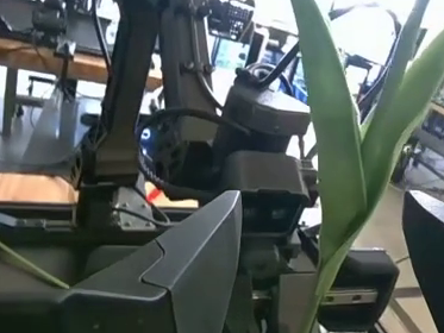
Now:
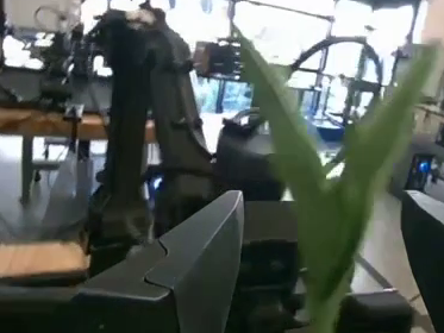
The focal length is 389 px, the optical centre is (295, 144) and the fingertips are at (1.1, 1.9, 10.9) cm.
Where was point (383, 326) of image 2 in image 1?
[369, 282]
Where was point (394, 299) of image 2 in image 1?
[382, 258]
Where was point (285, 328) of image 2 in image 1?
[279, 274]
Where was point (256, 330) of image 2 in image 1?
[252, 272]
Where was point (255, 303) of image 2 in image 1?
[252, 248]
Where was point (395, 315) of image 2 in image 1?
[382, 274]
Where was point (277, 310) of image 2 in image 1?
[274, 257]
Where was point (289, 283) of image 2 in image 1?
[287, 233]
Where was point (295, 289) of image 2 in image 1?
[292, 239]
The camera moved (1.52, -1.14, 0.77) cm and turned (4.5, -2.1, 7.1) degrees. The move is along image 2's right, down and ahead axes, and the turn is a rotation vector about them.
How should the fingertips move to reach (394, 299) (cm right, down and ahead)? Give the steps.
Match in image 1: (382, 258)
Lens distortion: small
Without the rotation = (382, 258) rotated by (-4.5, 2.1, -7.1) degrees = (415, 280)
Parallax in x = 415 - 394 = 21 px
Pixels from centre = 415 - 295 = 120 px
Depth = (focal length · move right - pixels from centre · move ahead) / parallax = (389 · 1.52 - 120 · 0.77) / 21 = (591.28 - 92.4) / 21 = 498.88 / 21 = 23.8 cm
Right of the camera = (x - centre x) · depth / focal length = (394 - 295) · 23.8 / 389 = 6.1 cm
Down from the camera = (y - centre y) · depth / focal length = (299 - 144) · 23.8 / 389 = 9.5 cm
From the fingertips = (right, down, depth) - fingertips = (6.1, 9.5, 23.8) - (1.1, 1.9, 10.9) = (5.0, 7.6, 12.9) cm
Would closing now pinch that exact spot? no
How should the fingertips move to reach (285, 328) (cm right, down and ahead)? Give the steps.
Match in image 1: (279, 274)
Lens distortion: small
Without the rotation = (279, 274) rotated by (-4.5, 2.1, -7.1) degrees = (312, 309)
Parallax in x = 312 - 285 = 27 px
Pixels from centre = 312 - 295 = 17 px
Depth = (focal length · move right - pixels from centre · move ahead) / parallax = (389 · 1.52 - 17 · 0.77) / 27 = (591.28 - 13.09) / 27 = 578.19 / 27 = 21.4 cm
Right of the camera = (x - centre x) · depth / focal length = (285 - 295) · 21.4 / 389 = -0.6 cm
Down from the camera = (y - centre y) · depth / focal length = (328 - 144) · 21.4 / 389 = 10.1 cm
From the fingertips = (right, down, depth) - fingertips = (-0.6, 10.1, 21.4) - (1.1, 1.9, 10.9) = (-1.7, 8.2, 10.5) cm
Would closing now pinch that exact spot? no
